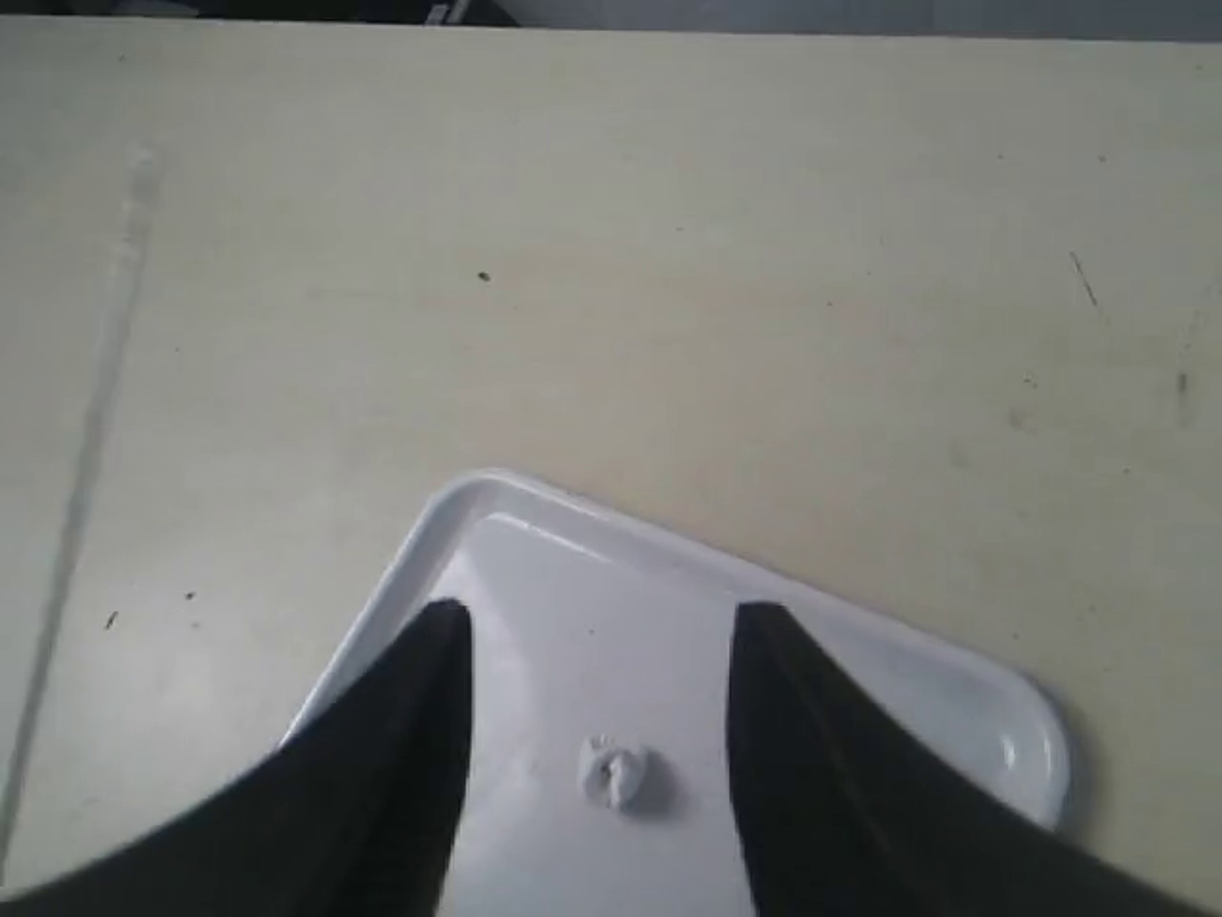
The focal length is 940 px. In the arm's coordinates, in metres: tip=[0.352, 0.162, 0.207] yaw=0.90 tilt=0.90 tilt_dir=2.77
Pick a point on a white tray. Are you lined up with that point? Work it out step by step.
White tray: at (600, 610)
Spot straight below the gripper: (827, 823)
Offset right in the picture ≈ -0.079 m
Offset up in the picture ≈ 0.077 m
Picture right, in the arm's axes = (cos(yaw), sin(yaw)) = (cos(0.90), sin(0.90)) = (0.622, 0.783)
Picture up, in the arm's axes = (-sin(yaw), cos(yaw)) = (-0.783, 0.622)
Move = offset right × picture right + offset up × picture up = -0.079 × (0.622, 0.783) + 0.077 × (-0.783, 0.622) = (-0.109, -0.014) m
Target = tip + move = (0.352, 0.162) + (-0.109, -0.014) = (0.243, 0.148) m
Length of the move = √((-0.109)² + (-0.014)²) = 0.110 m
Lined up (within 0.02 m)? 0.110 ≥ 0.02, so no
